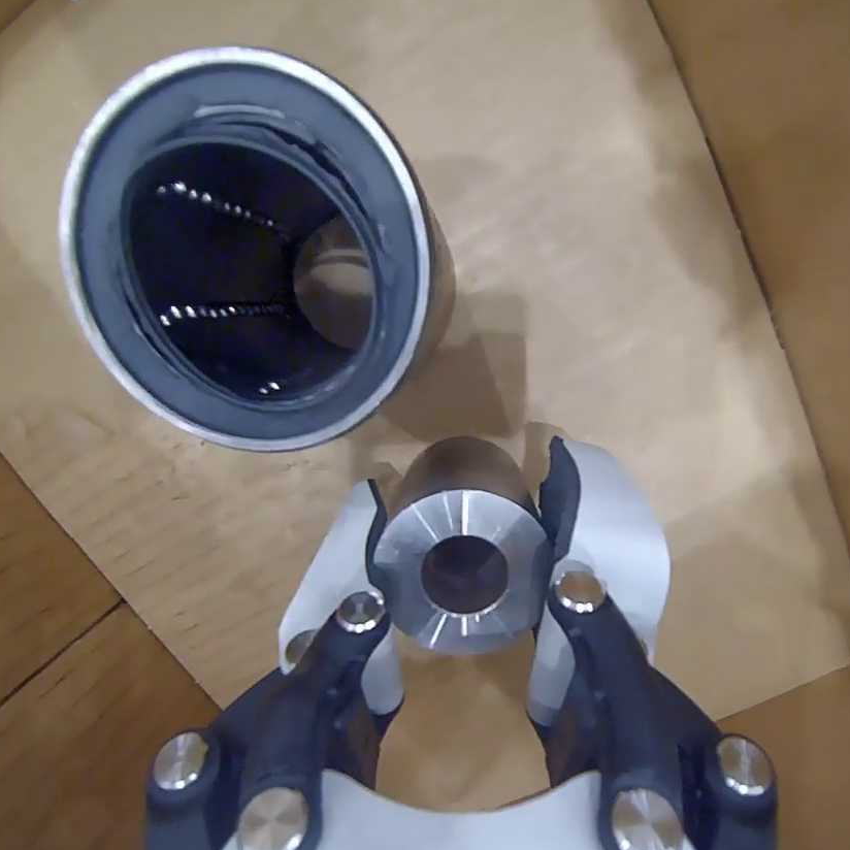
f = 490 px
Query: I need the width of the larger metal tube at [243, 247]. Give it in cm.
Result: 5.1 cm.
Query: Range to the small metal cylinder at [461, 581]? Give it in cm.
Result: 10.2 cm.
